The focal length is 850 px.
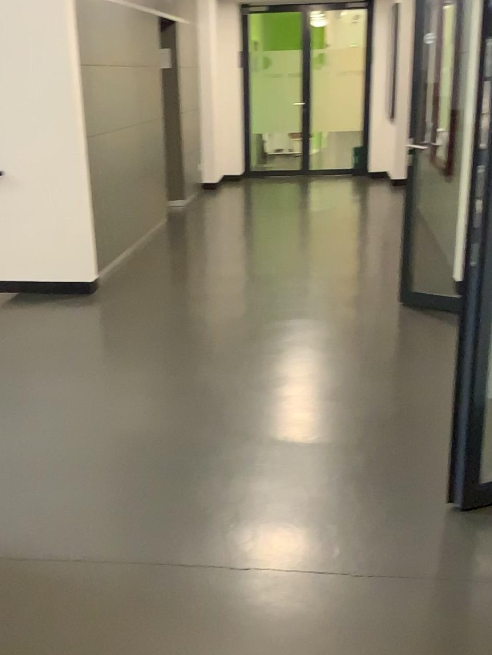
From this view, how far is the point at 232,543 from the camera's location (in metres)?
2.85

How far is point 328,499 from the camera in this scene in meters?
3.15

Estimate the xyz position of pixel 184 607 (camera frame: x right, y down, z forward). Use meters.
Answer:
(-0.18, 0.84, 2.50)

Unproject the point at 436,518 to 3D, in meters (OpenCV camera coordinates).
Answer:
(0.67, 0.68, 3.00)

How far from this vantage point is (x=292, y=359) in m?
4.70

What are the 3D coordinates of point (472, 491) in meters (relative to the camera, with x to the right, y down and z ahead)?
(0.81, 0.58, 3.03)

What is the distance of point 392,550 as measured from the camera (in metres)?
2.79

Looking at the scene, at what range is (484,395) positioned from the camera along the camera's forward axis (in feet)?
12.4

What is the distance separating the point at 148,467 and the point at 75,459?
323 mm

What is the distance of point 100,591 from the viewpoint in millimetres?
2581

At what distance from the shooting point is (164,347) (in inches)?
196

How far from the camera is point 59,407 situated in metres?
4.09

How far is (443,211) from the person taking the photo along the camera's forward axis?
4185 mm
